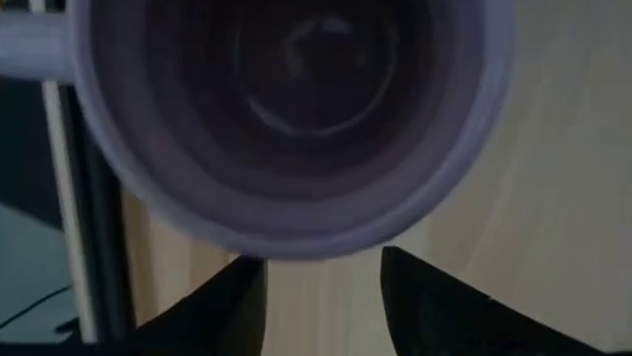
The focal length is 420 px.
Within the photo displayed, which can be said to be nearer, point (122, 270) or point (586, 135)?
point (586, 135)

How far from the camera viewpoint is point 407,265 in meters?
0.092

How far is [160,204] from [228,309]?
2.1 cm

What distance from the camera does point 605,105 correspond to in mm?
167

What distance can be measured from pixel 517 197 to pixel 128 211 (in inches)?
7.33

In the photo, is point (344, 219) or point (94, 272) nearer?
point (344, 219)

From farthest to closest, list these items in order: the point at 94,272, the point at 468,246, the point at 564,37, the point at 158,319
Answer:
1. the point at 94,272
2. the point at 468,246
3. the point at 564,37
4. the point at 158,319

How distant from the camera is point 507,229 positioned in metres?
0.182

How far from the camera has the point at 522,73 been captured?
164 mm

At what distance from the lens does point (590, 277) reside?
0.613ft

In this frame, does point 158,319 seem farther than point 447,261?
No

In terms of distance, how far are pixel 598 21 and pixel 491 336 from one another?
148mm

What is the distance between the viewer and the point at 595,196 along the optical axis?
0.580 ft

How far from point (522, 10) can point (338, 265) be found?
0.125 meters

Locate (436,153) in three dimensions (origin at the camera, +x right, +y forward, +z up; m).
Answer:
(0.019, 0.068, 0.004)

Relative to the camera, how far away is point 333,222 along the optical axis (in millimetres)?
72

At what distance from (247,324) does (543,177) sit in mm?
148

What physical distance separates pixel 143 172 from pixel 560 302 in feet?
0.640

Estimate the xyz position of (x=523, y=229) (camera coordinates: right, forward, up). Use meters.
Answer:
(0.089, 0.182, -0.022)

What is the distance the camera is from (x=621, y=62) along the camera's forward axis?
6.40 inches

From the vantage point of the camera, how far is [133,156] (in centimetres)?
6.8

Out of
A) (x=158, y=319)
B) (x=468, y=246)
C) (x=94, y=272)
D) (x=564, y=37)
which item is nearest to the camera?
(x=158, y=319)

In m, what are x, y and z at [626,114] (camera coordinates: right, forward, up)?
(0.121, 0.168, 0.024)
